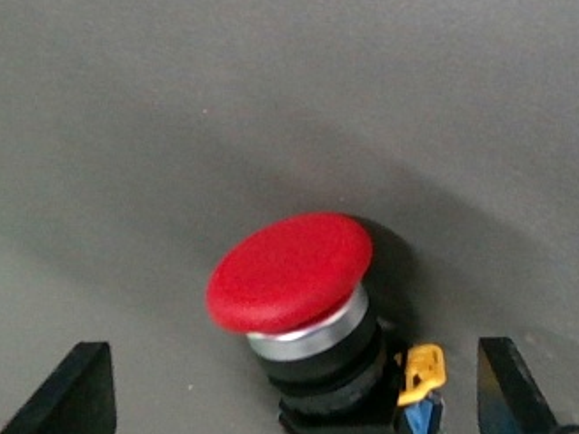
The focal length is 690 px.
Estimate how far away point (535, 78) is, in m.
0.138
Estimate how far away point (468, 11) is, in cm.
13.7
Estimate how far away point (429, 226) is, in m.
0.157
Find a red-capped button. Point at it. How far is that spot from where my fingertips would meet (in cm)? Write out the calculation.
Where the fingertips would meet: at (297, 389), depth ≈ 16.4 cm
Red-capped button: at (297, 269), depth ≈ 14.2 cm
Forward = object depth − fingertip depth = 14.2 − 16.4 = -2.2 cm
Right of the fingertips ≈ 0.1 cm
Down from the fingertips ≈ -3.4 cm
Straight-line distance = √(forward² + right² + down²) = √((-2.2)² + 0.1² + (-3.4)²) = 4.1 cm
